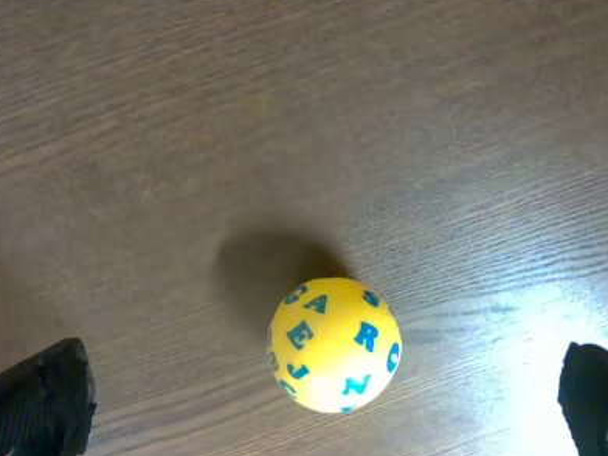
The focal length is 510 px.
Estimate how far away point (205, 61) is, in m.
0.261
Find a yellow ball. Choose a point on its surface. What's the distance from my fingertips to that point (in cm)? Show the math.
Where the fingertips would meet: at (331, 367), depth: about 9.5 cm
Yellow ball: at (334, 340), depth: about 22.7 cm
Forward = object depth - fingertip depth = 22.7 - 9.5 = 13.2 cm
Right of the fingertips: about 0.1 cm
Down from the fingertips: about 3.6 cm
Total distance = sqrt(forward^2 + right^2 + down^2) = sqrt(13.2^2 + 0.1^2 + 3.6^2) = 13.7 cm
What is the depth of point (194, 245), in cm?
27.5
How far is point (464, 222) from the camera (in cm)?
28.8
